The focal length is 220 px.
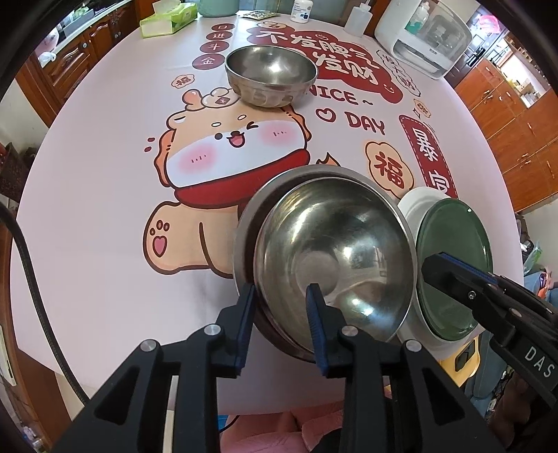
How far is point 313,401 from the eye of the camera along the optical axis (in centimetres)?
16.3

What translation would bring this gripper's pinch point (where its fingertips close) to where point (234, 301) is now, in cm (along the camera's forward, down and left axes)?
(4.6, 2.1, 3.7)

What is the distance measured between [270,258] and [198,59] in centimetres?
36.0

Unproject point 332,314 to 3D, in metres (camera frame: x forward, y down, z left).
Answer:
(0.091, 0.035, -0.025)

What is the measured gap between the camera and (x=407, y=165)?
0.849ft

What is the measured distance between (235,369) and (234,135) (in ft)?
0.73

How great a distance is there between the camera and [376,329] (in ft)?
0.43

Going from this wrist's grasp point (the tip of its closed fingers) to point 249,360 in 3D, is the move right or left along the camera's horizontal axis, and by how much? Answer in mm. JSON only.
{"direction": "left", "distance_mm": 25}

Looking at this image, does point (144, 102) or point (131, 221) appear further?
point (144, 102)

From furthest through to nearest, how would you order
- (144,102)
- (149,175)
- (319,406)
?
(144,102) > (149,175) > (319,406)

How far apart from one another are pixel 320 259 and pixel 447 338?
186mm

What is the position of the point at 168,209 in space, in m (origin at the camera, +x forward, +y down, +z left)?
(0.185, -0.026, 0.104)

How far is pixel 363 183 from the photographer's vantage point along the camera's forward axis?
149 mm

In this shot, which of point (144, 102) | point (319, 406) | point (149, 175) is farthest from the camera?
point (144, 102)

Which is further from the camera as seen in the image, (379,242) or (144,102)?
(144,102)

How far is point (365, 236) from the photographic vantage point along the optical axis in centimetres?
15.5

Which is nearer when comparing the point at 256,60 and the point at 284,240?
the point at 284,240

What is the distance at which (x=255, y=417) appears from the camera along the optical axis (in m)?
0.15

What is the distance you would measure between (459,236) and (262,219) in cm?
24.4

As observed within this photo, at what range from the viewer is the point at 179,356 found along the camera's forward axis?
6.7 centimetres

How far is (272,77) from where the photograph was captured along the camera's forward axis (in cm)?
22.2

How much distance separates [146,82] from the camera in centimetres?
22.4

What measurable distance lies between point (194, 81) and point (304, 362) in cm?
37.8

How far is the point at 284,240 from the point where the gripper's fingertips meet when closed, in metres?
0.04

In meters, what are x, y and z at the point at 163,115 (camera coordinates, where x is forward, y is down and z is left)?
(0.212, -0.154, 0.144)

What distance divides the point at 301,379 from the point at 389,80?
55.7 centimetres

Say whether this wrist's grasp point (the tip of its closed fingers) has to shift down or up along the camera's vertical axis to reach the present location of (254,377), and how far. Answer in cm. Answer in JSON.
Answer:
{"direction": "down", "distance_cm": 9.1}
